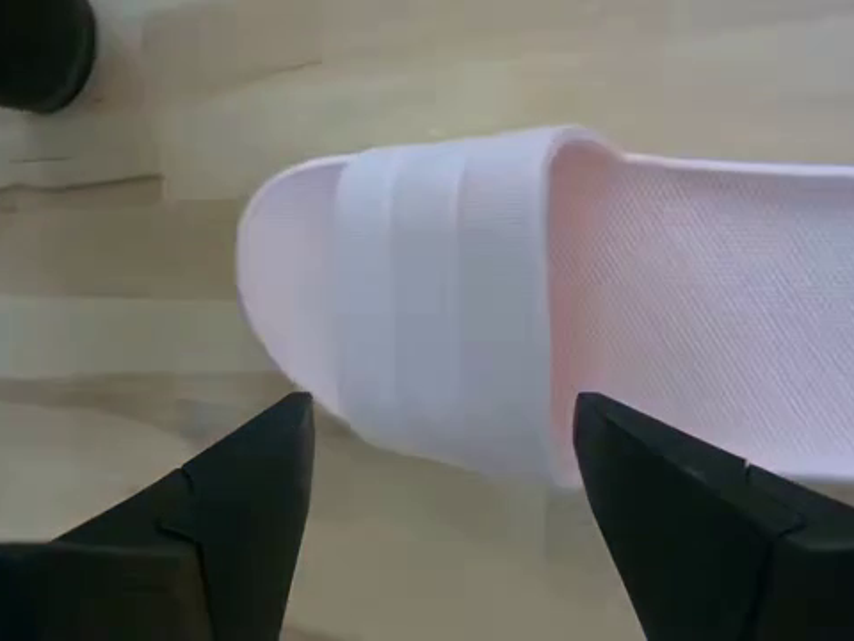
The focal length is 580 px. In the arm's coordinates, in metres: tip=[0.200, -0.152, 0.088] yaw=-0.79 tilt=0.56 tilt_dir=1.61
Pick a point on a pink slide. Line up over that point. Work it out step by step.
Pink slide: at (484, 275)
Where the gripper would land: (520, 389)
Offset right in the image ≈ -0.011 m
Offset up in the image ≈ 0.030 m
Image right, in the arm's axes = (cos(yaw), sin(yaw)) = (cos(-0.79), sin(-0.79)) = (0.704, -0.710)
Image up, in the arm's axes = (-sin(yaw), cos(yaw)) = (0.710, 0.704)
Move = offset right · image right + offset up · image up = -0.011 · (0.704, -0.710) + 0.030 · (0.710, 0.704) = (0.014, 0.029) m
Goal = tip + move = (0.200, -0.152) + (0.014, 0.029) = (0.214, -0.123) m
Length of the move = √(0.014² + 0.029²) = 0.032 m
Lined up already (within 0.02 m)? 0.032 ≥ 0.02, so no
